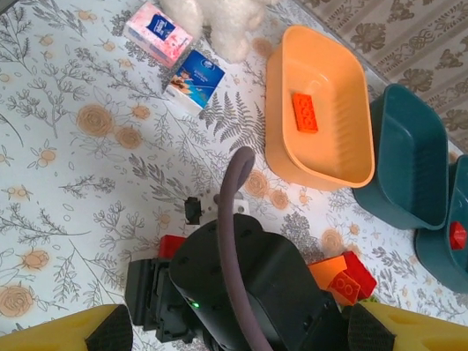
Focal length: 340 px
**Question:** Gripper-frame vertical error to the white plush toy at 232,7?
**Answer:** 3.7 in up

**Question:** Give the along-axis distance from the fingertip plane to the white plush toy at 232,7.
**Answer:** 16.3 in

